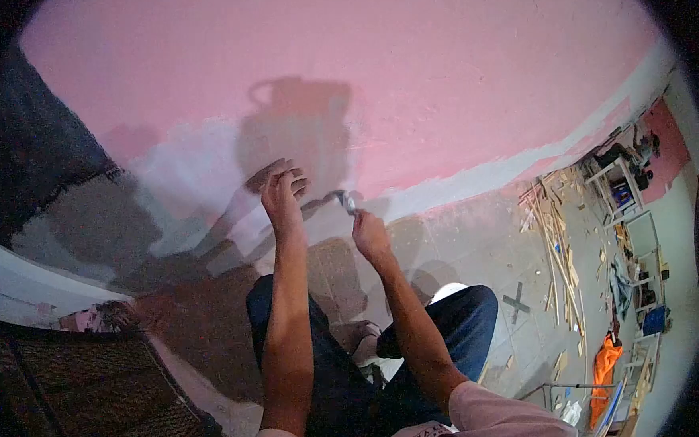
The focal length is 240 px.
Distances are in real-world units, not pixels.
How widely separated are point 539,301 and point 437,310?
1.473 m

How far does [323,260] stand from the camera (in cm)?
113.2

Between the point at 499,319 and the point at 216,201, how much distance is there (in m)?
1.571

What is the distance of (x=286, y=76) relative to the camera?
276 millimetres

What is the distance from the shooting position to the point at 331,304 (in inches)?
41.31

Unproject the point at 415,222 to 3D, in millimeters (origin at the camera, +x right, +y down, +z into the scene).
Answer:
(359, 20, 1307)

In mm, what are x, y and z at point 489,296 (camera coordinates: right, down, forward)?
(394, 212, 577)

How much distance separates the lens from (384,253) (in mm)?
469

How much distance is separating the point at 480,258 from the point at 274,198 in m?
1.352

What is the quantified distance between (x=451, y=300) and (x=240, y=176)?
1.989ft

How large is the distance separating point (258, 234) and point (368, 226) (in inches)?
16.60

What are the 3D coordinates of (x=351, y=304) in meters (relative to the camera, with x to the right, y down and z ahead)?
(0.010, 0.385, 1.054)

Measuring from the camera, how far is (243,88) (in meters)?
0.267

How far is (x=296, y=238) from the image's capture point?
14.85 inches

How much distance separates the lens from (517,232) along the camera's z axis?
153.6 cm

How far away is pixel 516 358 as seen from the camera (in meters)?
1.096

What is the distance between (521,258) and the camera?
1.442 meters
